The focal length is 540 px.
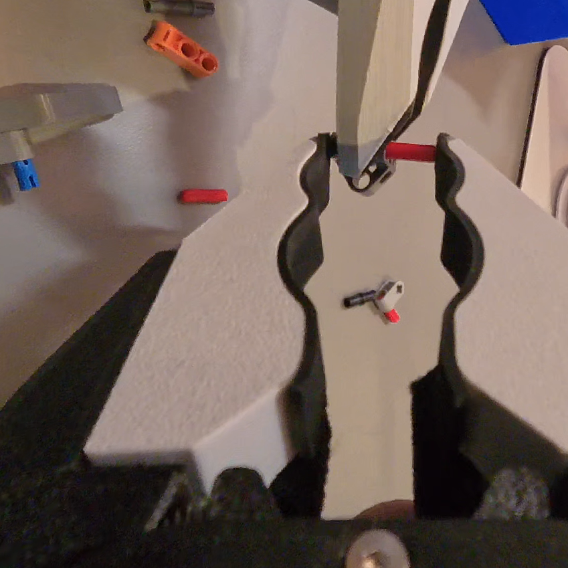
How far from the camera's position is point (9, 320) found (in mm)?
171

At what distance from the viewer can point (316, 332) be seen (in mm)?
82

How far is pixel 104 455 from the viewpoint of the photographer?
0.07 meters

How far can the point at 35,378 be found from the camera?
81 millimetres

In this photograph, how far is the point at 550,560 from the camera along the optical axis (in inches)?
2.01

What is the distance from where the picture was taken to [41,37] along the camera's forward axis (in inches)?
6.48

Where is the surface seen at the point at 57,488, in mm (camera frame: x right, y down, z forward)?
(-23, 21, 69)

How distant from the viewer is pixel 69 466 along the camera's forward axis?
0.07 m

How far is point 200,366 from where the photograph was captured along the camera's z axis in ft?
0.26

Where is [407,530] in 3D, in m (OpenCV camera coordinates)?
(0.013, 0.023, 0.055)

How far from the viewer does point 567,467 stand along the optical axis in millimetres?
62
